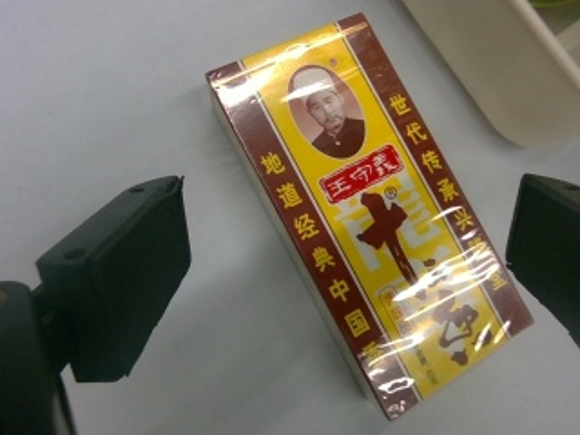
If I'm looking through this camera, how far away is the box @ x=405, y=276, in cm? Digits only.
12.3
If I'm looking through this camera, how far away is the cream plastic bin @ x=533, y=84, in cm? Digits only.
12.7
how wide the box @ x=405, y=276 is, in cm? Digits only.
6.0
